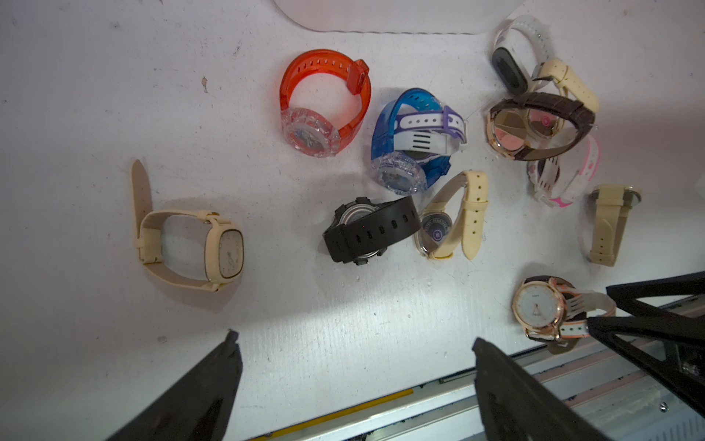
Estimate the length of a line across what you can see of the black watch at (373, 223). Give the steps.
Physical size ≈ 5.9 cm
Edges: (326, 247), (413, 204)
Apparent size = √((413 - 326)² + (247 - 204)²) = 97 px
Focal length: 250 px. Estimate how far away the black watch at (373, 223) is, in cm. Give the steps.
Depth = focal length · physical size / apparent size = 250 · 5.9 / 97 = 15.2 cm
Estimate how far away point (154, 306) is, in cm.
16.0
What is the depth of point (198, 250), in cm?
16.9
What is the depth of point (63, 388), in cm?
14.6
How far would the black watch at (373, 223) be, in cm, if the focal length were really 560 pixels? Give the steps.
Depth = focal length · physical size / apparent size = 560 · 5.9 / 97 = 34.1 cm
